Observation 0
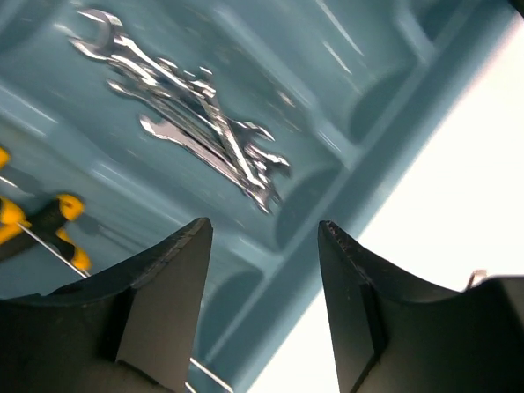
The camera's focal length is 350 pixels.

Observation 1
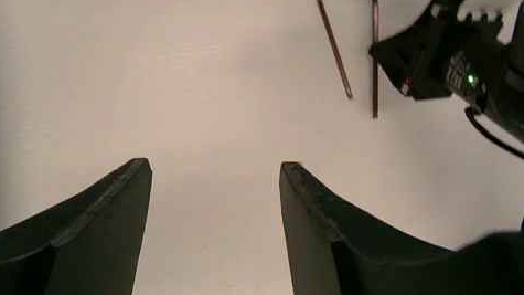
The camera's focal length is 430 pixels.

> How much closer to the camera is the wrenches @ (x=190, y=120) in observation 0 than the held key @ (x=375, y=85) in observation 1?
20.9 centimetres.
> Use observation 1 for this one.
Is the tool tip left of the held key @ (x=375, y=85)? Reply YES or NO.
YES.
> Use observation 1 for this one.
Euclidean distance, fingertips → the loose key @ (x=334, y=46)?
Approx. 35.1 centimetres.
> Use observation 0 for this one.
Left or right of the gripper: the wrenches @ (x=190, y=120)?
Left.
